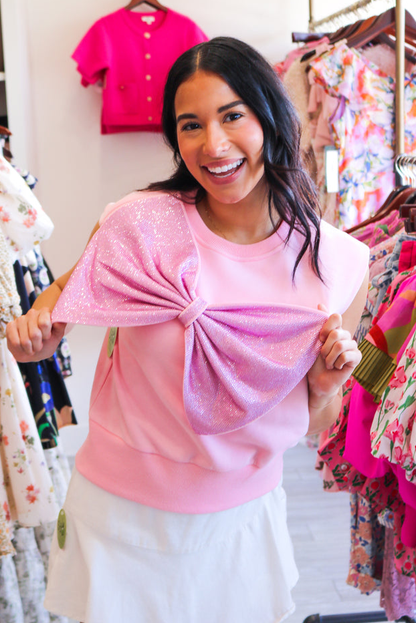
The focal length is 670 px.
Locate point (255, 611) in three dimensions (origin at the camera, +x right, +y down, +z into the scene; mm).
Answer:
(77, 485, 1095)

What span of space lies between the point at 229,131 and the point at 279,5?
2527 mm

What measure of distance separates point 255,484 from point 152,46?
250 centimetres

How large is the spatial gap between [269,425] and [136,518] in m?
0.26

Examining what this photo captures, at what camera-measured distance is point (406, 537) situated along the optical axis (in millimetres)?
1367

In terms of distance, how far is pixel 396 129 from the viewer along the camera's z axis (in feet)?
7.41

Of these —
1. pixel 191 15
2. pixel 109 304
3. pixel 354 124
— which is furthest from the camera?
pixel 191 15

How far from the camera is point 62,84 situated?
10.5 ft

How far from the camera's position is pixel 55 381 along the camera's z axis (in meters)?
2.02

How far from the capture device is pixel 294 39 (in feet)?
9.47

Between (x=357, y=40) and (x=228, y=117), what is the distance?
72.9 inches

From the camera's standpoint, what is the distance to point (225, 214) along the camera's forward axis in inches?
45.0

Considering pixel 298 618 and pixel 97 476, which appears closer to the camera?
pixel 97 476

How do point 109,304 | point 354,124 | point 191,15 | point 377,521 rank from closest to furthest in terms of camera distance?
1. point 109,304
2. point 377,521
3. point 354,124
4. point 191,15

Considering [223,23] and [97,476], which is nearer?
[97,476]

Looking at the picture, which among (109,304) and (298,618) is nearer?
(109,304)

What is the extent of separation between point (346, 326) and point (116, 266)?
406 mm

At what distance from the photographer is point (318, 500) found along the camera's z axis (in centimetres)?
291

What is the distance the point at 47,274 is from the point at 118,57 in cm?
133

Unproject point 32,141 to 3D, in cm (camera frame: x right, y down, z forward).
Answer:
(-81, -78, 309)

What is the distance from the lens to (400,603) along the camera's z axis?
5.26ft

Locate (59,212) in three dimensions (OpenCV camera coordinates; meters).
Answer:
(-0.73, -0.49, 3.31)

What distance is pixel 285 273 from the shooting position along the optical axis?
1.10 metres
